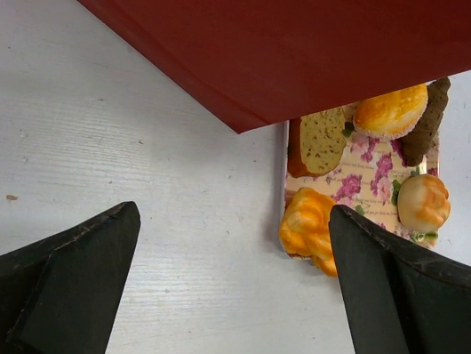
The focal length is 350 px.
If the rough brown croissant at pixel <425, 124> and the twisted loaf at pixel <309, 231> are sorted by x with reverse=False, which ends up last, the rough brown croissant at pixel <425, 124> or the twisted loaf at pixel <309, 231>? the rough brown croissant
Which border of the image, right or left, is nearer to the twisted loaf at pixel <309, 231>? right
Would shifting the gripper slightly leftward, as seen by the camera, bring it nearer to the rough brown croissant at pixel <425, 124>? no
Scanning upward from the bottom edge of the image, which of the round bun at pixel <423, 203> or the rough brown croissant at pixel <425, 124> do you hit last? the rough brown croissant
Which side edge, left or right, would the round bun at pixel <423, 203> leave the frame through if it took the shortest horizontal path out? right
